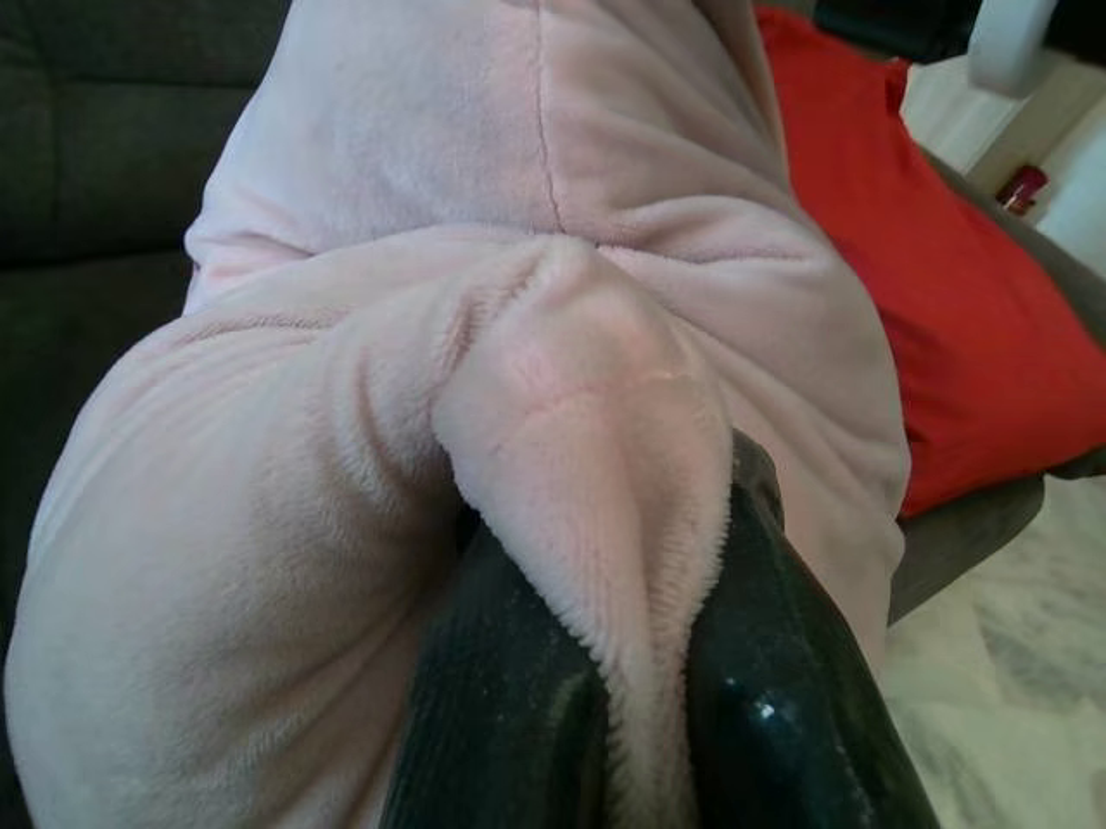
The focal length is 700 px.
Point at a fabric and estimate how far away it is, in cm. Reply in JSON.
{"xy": [512, 263], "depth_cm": 7.1}
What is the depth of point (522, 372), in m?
0.062
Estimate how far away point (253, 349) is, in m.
0.102
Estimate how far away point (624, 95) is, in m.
0.121
